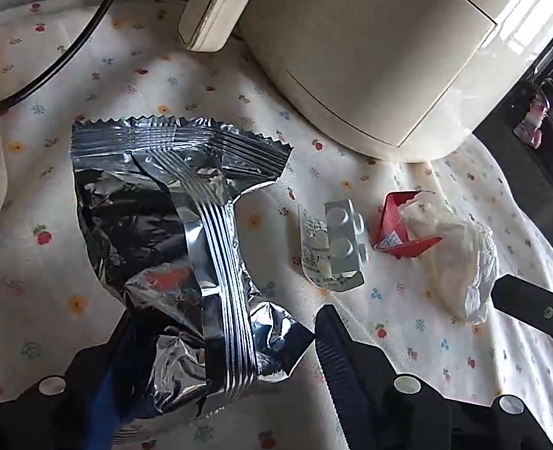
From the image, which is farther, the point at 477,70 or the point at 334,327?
the point at 477,70

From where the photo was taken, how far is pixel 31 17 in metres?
0.18

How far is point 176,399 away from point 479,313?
20.5 centimetres

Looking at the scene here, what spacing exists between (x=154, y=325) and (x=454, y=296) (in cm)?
19.0

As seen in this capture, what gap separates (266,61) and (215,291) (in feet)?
0.68

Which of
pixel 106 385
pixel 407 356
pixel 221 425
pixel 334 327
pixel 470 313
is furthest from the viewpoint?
pixel 470 313

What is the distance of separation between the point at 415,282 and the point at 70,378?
0.648 ft

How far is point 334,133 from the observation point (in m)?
0.24

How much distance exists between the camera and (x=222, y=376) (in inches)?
3.24

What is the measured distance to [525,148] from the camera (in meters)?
0.59

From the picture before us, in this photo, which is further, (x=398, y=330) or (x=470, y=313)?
(x=470, y=313)

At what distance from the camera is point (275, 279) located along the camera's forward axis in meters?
0.17

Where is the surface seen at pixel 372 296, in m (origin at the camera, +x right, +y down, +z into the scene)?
(0.052, 0.038, 0.194)

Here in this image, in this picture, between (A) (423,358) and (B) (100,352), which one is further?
(A) (423,358)

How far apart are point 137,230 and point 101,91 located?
140mm

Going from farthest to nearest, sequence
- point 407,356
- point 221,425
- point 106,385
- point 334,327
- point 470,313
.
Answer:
point 470,313 → point 407,356 → point 221,425 → point 334,327 → point 106,385

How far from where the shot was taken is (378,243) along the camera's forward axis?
0.21 metres

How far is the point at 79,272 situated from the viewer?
12.8 centimetres

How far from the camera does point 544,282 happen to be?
290 millimetres

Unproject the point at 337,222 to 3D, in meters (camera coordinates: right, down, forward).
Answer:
(0.029, -0.001, 0.178)

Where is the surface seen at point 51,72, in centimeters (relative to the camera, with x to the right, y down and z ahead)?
(-11.6, -8.1, 15.9)

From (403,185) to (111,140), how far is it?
0.23m

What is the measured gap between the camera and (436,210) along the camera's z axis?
25.6 centimetres
